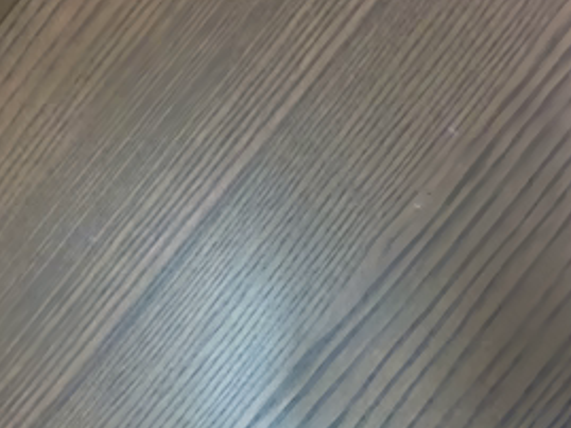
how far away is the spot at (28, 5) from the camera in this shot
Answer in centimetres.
38.8 centimetres.
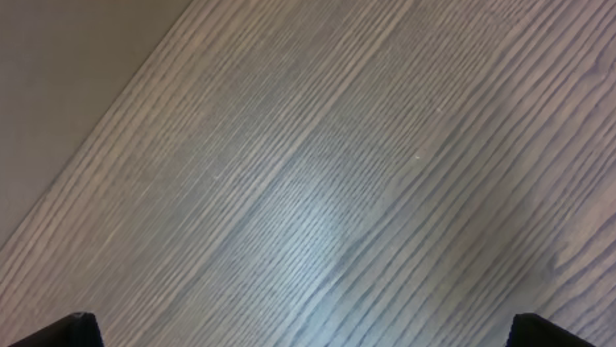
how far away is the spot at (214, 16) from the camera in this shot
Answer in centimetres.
38.9 centimetres.
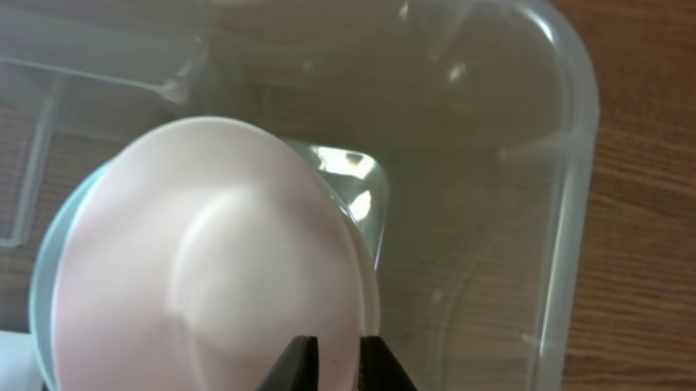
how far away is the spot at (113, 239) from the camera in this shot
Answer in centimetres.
14.3 centimetres.
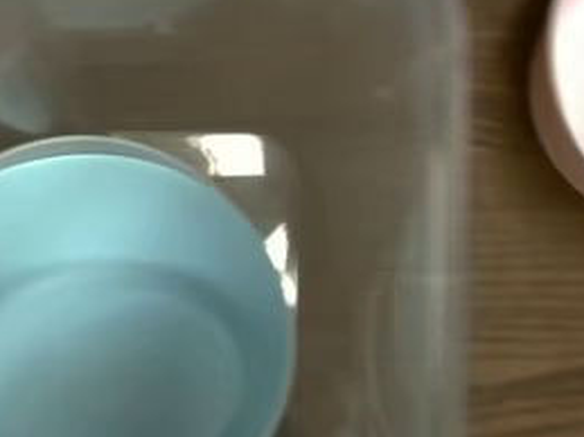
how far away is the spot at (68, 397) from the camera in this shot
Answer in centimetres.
21.4 centimetres.
